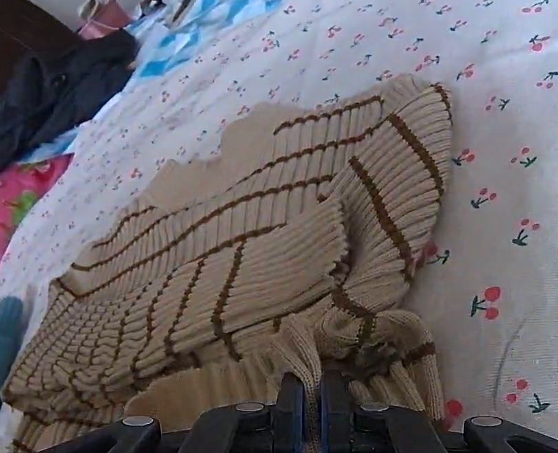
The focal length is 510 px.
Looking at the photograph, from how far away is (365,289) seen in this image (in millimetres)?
192

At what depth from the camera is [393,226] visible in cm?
21.1

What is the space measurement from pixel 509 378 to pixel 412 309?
0.05m

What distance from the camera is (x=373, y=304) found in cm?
18.7

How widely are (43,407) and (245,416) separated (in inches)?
12.57

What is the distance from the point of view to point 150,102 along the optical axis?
727 mm

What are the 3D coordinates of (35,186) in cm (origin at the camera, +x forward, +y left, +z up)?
(86.7, 44.7, 7.8)

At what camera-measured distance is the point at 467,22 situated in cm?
30.2

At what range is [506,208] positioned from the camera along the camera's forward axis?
0.20 metres

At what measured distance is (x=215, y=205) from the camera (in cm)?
34.1

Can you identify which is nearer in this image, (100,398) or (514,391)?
(514,391)

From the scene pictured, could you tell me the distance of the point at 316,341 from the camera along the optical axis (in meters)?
0.18

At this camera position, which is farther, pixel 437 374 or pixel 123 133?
pixel 123 133

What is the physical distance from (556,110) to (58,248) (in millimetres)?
564

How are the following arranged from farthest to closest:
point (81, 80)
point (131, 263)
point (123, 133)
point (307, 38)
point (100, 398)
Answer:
point (81, 80), point (123, 133), point (307, 38), point (131, 263), point (100, 398)

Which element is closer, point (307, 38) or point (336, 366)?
point (336, 366)

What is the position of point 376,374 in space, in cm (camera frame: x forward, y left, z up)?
(17.7, -3.5, -5.3)

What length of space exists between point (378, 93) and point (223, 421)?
0.818ft

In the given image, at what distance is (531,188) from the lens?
196mm

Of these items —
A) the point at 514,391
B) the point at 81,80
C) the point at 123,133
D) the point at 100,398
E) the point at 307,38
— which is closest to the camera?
the point at 514,391

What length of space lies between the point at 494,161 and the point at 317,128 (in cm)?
12.8

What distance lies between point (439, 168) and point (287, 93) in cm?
21.8

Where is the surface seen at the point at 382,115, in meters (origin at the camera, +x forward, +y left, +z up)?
(0.282, -0.058, 0.063)
